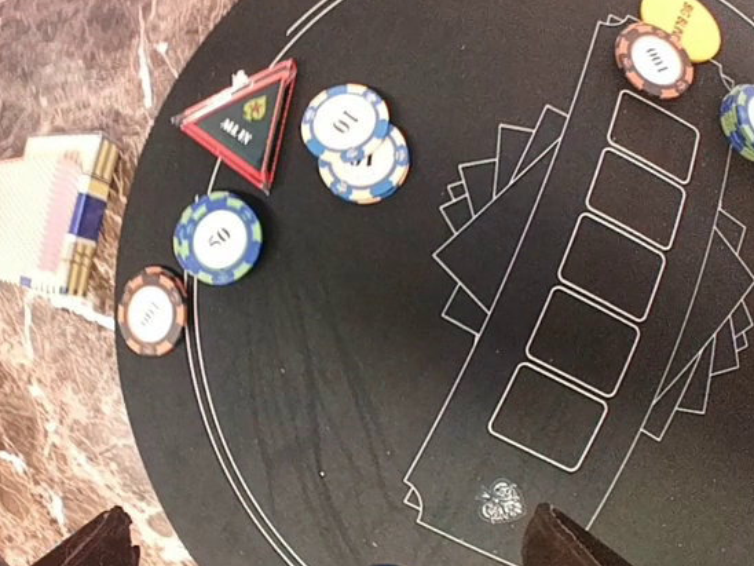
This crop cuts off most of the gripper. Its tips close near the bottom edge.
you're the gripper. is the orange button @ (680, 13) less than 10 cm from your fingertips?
Nope.
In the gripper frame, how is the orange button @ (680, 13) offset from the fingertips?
18.9 cm to the right, 15.6 cm up and 16.0 cm forward.
